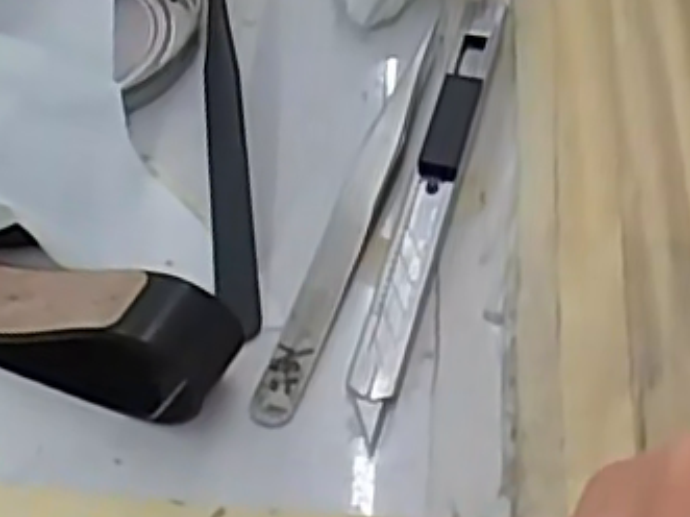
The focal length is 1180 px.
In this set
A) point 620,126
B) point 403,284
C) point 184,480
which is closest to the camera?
point 184,480

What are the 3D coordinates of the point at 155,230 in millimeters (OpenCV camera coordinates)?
(-46, -7, 283)

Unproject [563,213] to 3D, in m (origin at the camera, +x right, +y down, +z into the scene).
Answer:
(0.051, -0.011, 0.285)

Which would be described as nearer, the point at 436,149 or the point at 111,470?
the point at 111,470

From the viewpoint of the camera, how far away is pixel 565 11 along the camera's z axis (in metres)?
0.335

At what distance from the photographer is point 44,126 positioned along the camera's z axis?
0.290 metres

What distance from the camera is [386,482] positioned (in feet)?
0.806

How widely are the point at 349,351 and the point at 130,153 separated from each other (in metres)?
0.081

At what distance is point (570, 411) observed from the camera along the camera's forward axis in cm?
25.3

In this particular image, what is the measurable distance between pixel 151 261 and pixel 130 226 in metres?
0.010

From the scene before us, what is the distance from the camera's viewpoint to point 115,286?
0.808 feet

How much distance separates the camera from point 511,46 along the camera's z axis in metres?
0.322

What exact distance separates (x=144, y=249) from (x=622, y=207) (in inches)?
4.45

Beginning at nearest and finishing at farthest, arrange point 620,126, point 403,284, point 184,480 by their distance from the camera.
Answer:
point 184,480, point 403,284, point 620,126

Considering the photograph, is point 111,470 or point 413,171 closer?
point 111,470

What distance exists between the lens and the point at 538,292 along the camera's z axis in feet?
0.892

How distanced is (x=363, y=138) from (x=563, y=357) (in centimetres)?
7.8

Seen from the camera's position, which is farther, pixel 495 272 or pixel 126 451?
pixel 495 272

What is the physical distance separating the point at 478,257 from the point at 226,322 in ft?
0.222

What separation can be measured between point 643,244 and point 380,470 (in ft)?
0.270

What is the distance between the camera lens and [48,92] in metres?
0.297

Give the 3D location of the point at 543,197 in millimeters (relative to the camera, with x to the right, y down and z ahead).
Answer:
(47, -15, 289)

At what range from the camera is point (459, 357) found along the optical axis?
10.46 inches
